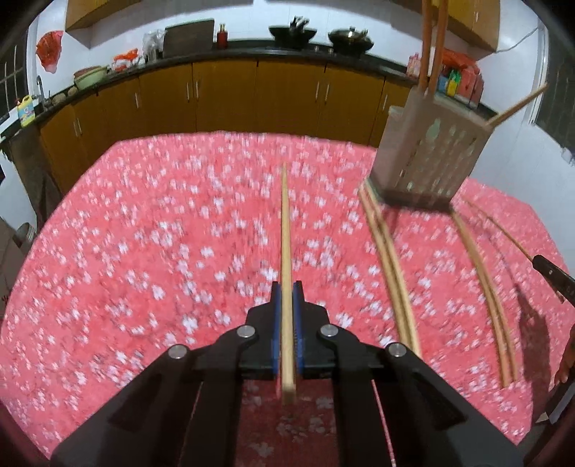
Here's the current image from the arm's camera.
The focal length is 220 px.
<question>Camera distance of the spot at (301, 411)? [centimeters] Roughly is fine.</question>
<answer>10 cm</answer>
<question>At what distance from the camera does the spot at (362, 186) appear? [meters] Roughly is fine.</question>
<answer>0.26 m</answer>
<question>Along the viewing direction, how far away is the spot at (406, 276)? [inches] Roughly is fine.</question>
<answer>7 in</answer>
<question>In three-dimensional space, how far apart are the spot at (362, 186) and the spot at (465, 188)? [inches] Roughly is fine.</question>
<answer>11 in</answer>
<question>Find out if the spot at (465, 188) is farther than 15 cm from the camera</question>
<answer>yes</answer>
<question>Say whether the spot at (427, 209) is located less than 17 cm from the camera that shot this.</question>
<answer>no</answer>
